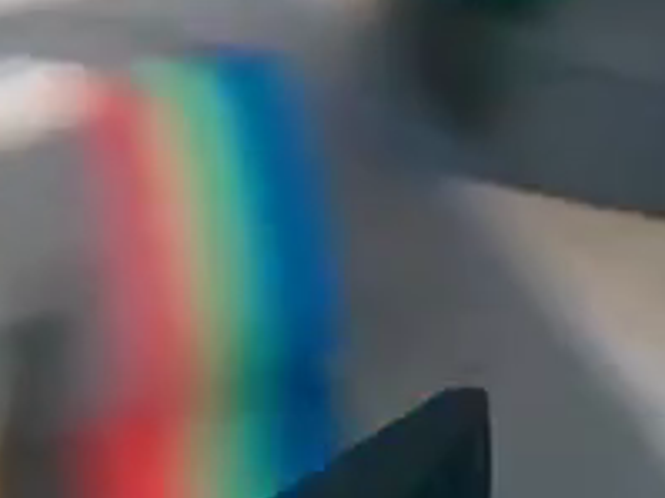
Operator: What is the distance between the camera and the spot at pixel (599, 315)?
Robot: Looks like 10.9 in.
Operator: State how much farther from the camera the spot at pixel (639, 232) is than the spot at pixel (21, 362).
Robot: It's 1.6 in farther away.
Operator: Verify: the spot at pixel (583, 5) has smaller depth from the camera than the spot at pixel (656, 275). Write 1 for yes and 0 for no.
Robot: 0
